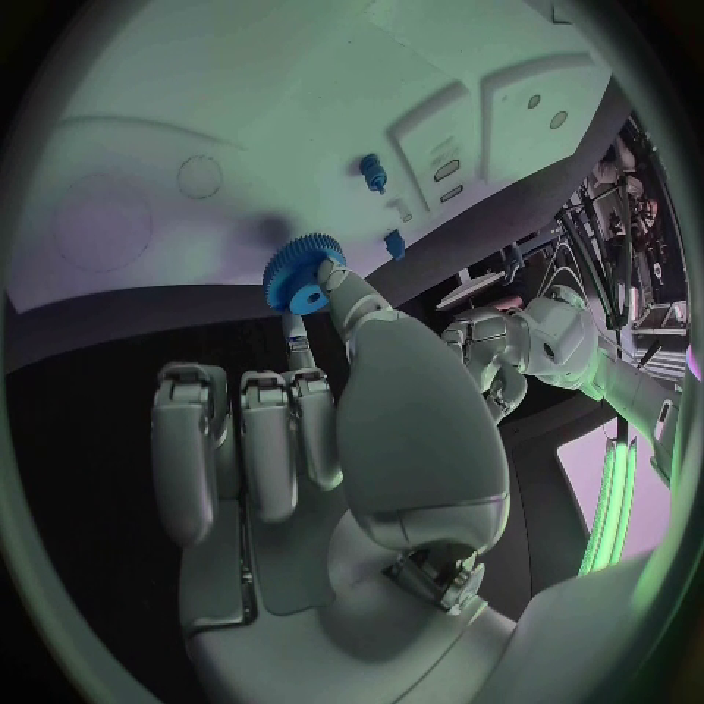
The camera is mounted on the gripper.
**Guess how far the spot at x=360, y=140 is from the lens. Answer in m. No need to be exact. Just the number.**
0.09

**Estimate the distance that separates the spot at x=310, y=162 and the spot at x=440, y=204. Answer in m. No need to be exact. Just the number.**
0.14

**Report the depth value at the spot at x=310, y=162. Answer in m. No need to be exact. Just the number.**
0.09

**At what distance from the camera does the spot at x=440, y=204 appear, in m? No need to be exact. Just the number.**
0.16

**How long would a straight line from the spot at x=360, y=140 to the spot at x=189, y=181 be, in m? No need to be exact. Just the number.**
0.09

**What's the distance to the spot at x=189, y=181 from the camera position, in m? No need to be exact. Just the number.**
0.06

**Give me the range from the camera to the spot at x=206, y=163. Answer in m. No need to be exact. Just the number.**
0.06

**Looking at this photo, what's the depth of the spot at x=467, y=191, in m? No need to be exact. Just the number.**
0.15

